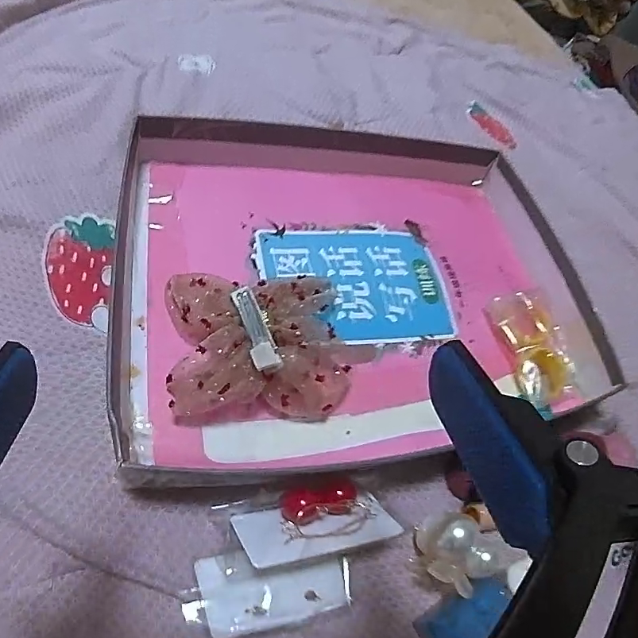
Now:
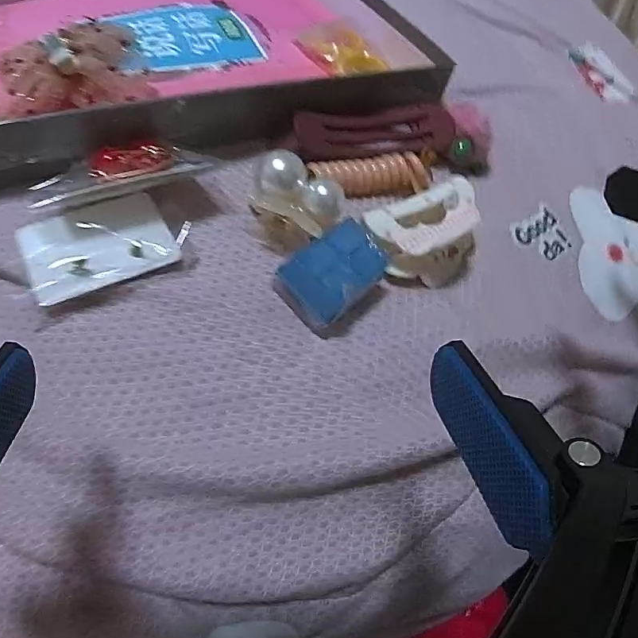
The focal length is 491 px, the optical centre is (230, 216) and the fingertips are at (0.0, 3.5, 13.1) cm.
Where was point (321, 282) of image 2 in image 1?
out of view
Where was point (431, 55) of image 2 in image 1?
[610, 370]
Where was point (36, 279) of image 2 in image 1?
[210, 614]
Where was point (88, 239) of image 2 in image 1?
[265, 578]
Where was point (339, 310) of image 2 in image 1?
out of view
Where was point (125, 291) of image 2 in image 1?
[292, 628]
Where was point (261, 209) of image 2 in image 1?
[429, 564]
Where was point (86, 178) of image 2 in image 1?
[276, 522]
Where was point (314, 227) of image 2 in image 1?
[466, 587]
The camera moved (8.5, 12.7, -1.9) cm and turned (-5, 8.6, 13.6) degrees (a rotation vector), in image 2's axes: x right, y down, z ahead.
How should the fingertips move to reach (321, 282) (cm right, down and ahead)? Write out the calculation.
Same point in image 1: out of view, so can't triangulate
Depth by eye ≈ 19.3 cm
Right of the camera = (x − centre x) × depth ÷ focal length = (321 − 230) × 19.3 ÷ 491 = 3.6 cm
Down from the camera = (y − centre y) × depth ÷ focal length = (282 − 216) × 19.3 ÷ 491 = 2.6 cm
Offset = (right, down, depth) − fingertips = (3.6, 2.6, 19.3) − (0.0, 3.5, 13.1) = (3.6, -0.9, 6.2) cm
Between the fingers? no
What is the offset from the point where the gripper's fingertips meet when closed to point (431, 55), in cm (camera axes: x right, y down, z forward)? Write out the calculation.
Same point in image 1: (610, 370)
Lens distortion: too large to triangulate
Depth by eye ≈ 30.4 cm
Right of the camera ≈ 13.7 cm
Down from the camera ≈ -11.1 cm
Offset = (right, down, depth) − fingertips = (13.7, -11.1, 30.4) − (0.0, 3.5, 13.1) = (13.7, -14.6, 17.3) cm
Between the fingers? no
